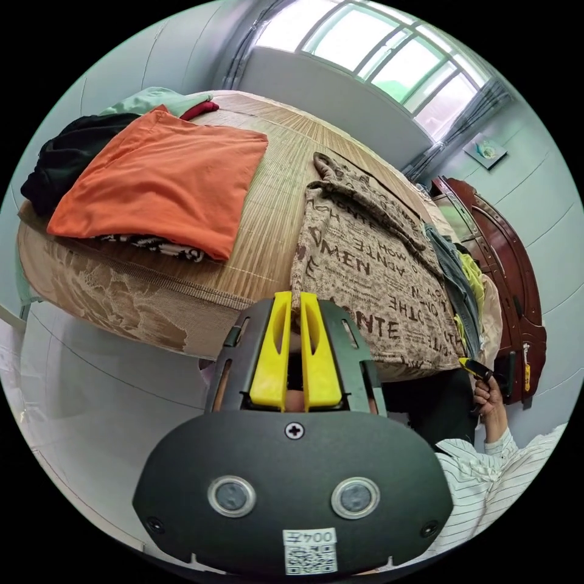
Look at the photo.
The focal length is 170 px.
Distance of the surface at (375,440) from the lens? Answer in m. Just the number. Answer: 0.042
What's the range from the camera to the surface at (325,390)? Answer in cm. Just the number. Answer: 6.5
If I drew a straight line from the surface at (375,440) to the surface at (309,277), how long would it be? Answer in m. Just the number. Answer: 0.260
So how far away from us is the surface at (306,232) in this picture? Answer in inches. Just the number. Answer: 12.1
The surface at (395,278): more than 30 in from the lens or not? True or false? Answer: false
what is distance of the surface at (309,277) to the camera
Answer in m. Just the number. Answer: 0.288
